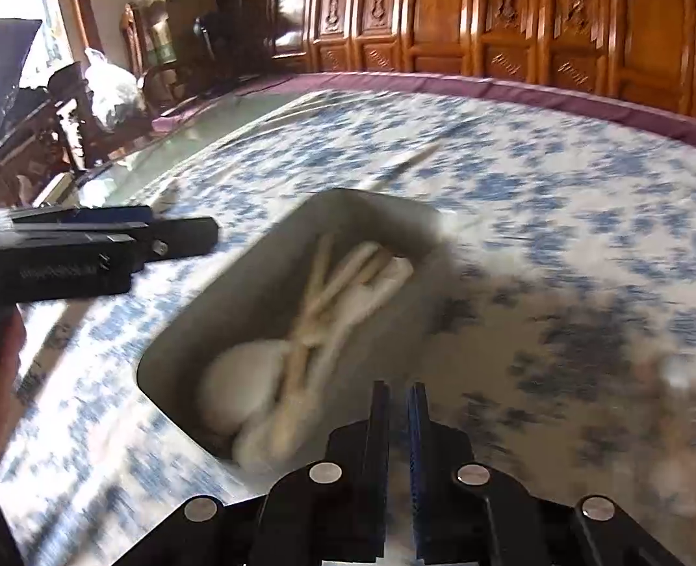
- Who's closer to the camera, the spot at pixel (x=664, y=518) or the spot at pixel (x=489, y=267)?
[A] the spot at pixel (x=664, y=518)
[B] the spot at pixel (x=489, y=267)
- [A]
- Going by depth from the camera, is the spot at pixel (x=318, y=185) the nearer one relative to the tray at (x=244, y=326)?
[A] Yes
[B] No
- [B]
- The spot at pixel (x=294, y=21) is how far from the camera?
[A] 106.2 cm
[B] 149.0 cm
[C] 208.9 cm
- [B]
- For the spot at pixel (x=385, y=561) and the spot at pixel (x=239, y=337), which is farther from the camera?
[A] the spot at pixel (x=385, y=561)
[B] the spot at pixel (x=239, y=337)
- [B]
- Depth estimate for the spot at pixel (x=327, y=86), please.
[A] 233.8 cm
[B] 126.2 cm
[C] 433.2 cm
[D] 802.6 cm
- [B]
